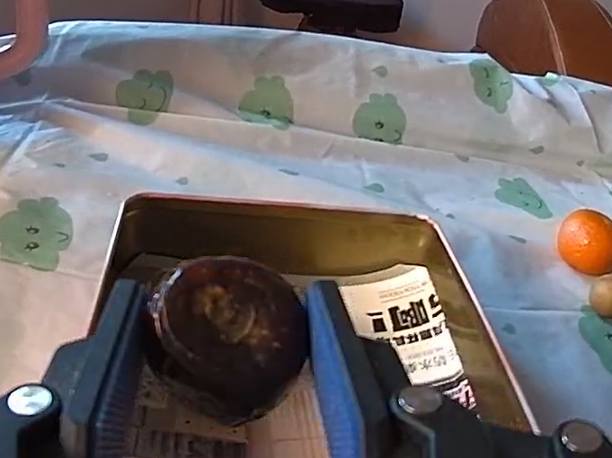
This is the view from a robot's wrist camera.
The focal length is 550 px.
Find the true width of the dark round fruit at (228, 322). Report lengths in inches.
1.3 inches.
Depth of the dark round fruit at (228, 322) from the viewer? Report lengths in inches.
4.1 inches.
